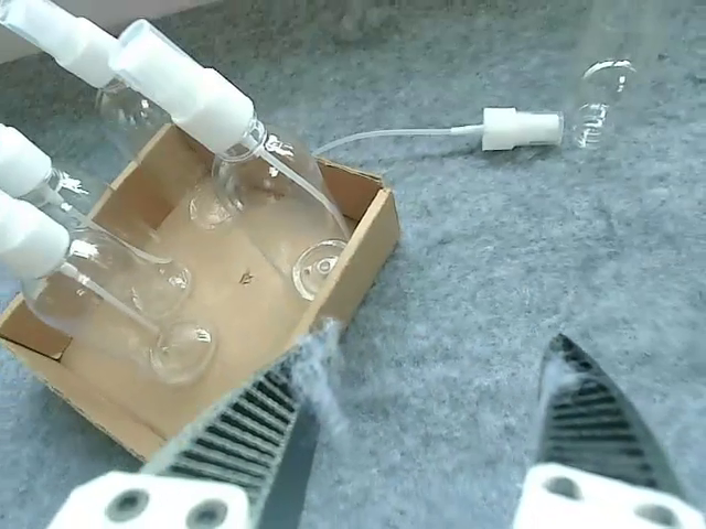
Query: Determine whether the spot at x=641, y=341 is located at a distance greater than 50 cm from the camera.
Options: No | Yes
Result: No
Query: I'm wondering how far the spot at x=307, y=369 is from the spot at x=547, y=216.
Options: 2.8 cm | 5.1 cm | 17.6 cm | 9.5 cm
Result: 17.6 cm
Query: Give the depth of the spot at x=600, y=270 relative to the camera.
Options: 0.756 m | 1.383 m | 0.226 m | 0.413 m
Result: 0.226 m
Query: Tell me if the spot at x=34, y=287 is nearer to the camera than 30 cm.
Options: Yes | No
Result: Yes
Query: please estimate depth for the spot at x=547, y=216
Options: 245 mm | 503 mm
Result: 245 mm
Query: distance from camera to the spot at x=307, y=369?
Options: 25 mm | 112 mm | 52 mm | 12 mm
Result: 112 mm
